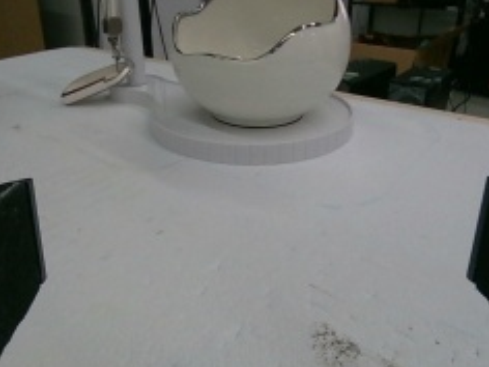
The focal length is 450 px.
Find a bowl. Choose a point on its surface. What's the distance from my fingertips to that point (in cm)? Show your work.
Where the fingertips would meet: pixel (242, 204), depth ≈ 11.2 cm
Bowl: pixel (251, 69), depth ≈ 29.1 cm
Ahead = object depth - fingertip depth = 29.1 - 11.2 = 17.9 cm
Right of the fingertips ≈ 2.0 cm
Down from the fingertips ≈ -7.6 cm
Total distance = sqrt(ahead^2 + right^2 + down^2) = sqrt(17.9^2 + 2.0^2 + (-7.6)^2) = 19.5 cm
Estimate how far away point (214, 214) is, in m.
0.254
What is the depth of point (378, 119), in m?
0.387
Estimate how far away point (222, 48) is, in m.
0.378
